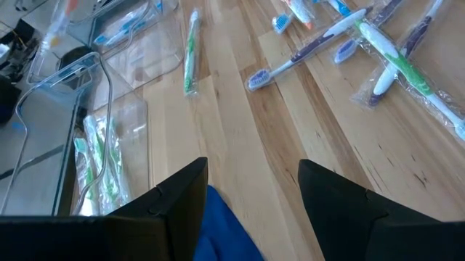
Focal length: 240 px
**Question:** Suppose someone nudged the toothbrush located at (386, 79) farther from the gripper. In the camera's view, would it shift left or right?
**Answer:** right

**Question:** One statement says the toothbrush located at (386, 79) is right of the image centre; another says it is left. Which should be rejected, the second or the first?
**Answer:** the second

